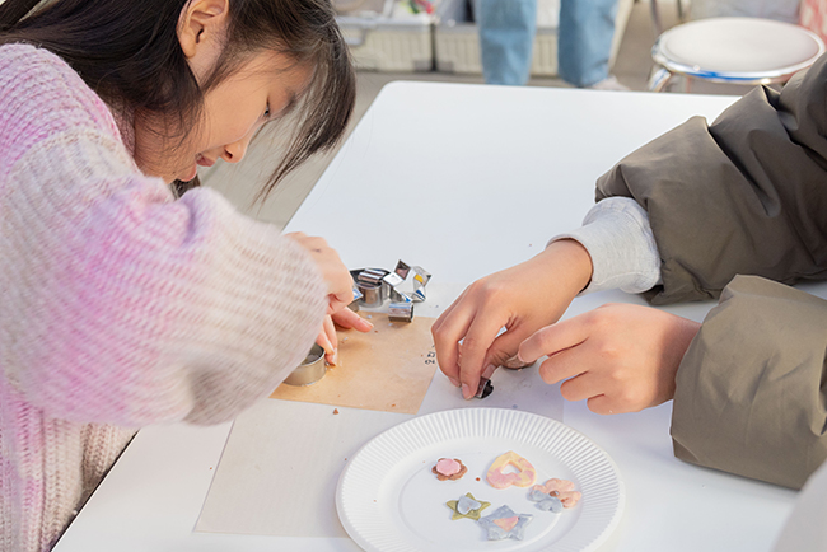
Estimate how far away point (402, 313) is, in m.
0.80
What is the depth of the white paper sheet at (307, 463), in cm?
62.4
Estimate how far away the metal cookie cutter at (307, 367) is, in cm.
71.7
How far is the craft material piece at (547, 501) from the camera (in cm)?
56.9
